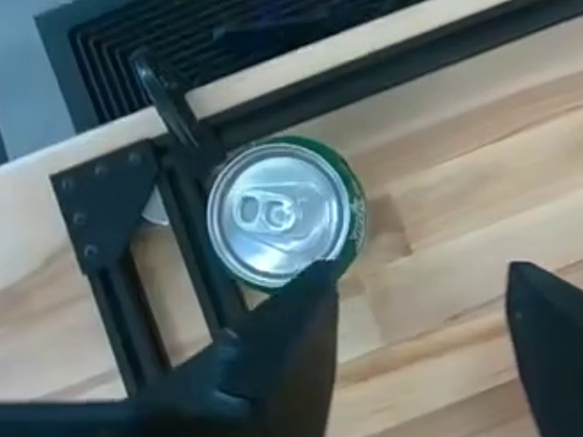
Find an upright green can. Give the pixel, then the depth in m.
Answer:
(280, 215), 0.217 m

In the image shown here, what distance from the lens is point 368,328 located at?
0.33 m

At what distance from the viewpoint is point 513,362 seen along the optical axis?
31.7 cm

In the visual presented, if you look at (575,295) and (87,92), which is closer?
(575,295)

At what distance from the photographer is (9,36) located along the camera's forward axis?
50.68 inches

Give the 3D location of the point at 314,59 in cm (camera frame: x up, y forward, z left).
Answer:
(9.4, 33.4, -1.4)

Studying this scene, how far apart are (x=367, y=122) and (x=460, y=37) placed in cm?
7.2

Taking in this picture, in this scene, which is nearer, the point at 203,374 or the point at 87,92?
the point at 203,374

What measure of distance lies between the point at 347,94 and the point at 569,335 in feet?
0.86

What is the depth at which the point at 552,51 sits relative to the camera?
314 millimetres

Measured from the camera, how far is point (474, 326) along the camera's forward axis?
32.1cm

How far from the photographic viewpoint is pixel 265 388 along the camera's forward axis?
0.06 m

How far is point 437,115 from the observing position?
1.067 feet

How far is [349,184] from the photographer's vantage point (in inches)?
8.60

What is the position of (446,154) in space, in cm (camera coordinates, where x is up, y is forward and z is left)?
(3.8, 32.4, -9.1)

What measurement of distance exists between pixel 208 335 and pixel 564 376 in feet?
0.94

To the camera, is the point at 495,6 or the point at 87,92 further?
the point at 87,92

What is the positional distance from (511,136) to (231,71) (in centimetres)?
41.5
